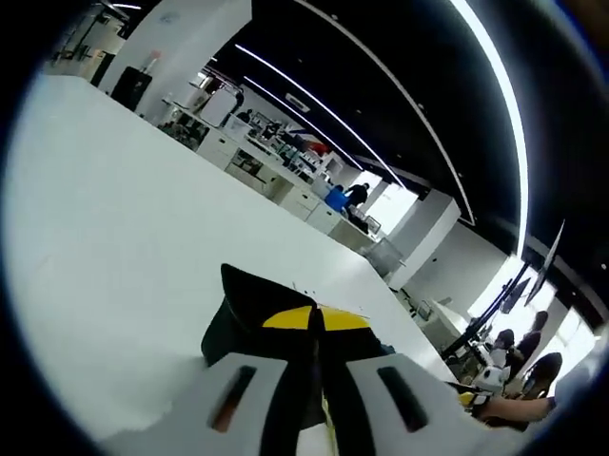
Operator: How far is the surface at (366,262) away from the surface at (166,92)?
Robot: approximately 2718mm
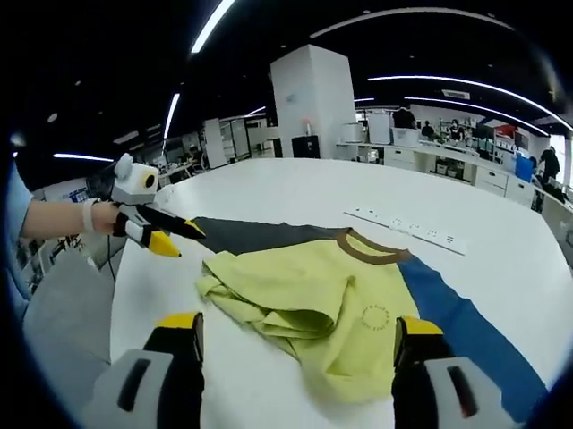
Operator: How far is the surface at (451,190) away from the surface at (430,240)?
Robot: approximately 400mm
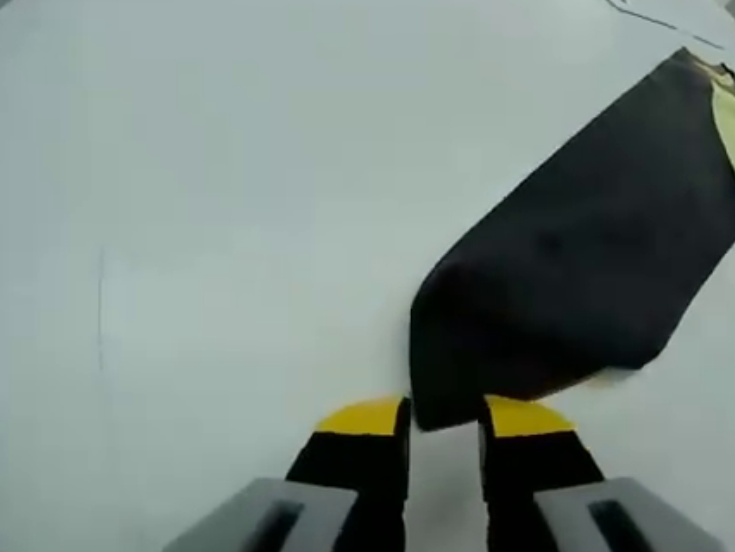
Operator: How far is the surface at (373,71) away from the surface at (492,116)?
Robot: approximately 71mm
